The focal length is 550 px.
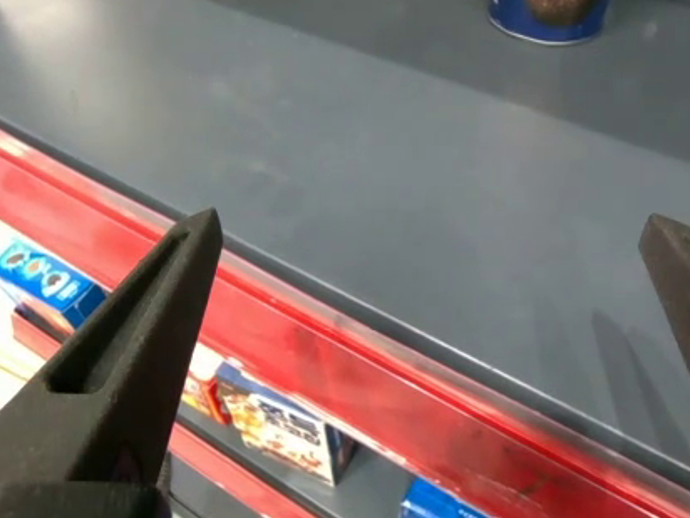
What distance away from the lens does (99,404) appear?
0.078 meters

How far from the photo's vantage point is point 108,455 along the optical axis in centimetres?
7.7

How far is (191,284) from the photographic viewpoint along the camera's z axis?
109mm

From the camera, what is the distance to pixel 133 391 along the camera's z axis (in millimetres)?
84

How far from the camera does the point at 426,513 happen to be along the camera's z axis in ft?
1.200

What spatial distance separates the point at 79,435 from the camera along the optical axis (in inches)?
2.88

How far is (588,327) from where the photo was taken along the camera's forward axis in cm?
16.8

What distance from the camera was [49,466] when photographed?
6.9 centimetres
